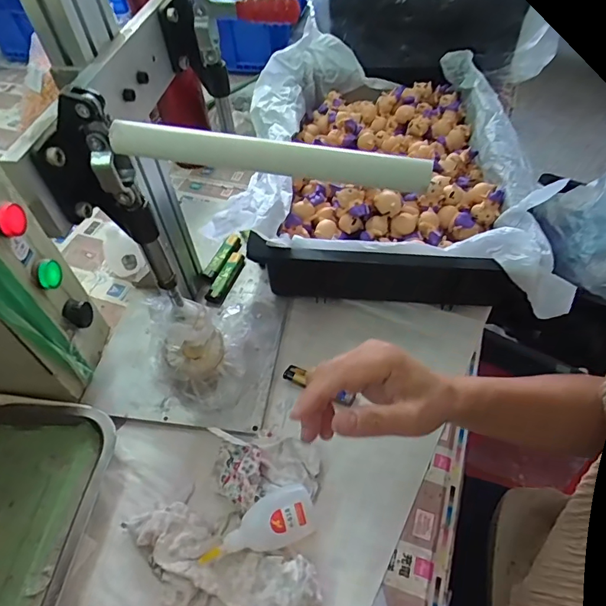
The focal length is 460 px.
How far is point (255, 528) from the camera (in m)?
0.39
